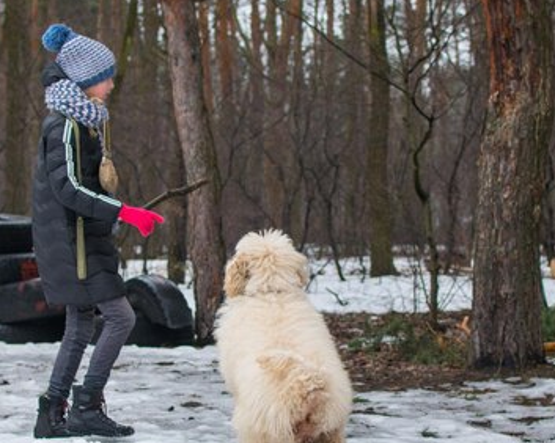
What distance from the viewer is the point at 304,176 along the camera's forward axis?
1665 cm

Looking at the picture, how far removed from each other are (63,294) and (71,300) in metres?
0.06

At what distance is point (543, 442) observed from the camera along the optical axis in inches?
220

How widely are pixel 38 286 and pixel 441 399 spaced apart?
430 cm

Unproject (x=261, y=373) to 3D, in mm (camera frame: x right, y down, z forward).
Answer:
(-75, 722, 4840)

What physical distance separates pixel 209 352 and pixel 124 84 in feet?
46.6

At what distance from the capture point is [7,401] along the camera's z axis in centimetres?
689

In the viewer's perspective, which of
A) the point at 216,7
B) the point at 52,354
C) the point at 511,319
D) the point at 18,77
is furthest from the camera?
the point at 216,7

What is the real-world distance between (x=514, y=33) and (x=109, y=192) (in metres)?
3.24

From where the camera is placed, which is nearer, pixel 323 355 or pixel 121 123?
pixel 323 355

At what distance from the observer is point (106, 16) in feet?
94.5

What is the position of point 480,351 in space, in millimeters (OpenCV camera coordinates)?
(1507, 964, 7567)

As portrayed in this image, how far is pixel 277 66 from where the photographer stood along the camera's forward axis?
63.5 ft

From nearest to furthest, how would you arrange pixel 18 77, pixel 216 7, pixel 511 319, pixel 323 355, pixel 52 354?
pixel 323 355, pixel 511 319, pixel 52 354, pixel 18 77, pixel 216 7

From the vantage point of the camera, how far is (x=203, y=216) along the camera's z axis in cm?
968

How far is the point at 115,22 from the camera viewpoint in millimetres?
27054

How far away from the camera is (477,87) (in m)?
11.9

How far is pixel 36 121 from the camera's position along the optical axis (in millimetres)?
21092

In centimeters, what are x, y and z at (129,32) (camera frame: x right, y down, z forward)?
(-244, -312, 1697)

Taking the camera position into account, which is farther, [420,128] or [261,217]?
[420,128]

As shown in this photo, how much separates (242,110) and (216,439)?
11.1 m

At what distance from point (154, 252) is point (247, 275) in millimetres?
15470

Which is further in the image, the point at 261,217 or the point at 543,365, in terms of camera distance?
the point at 261,217
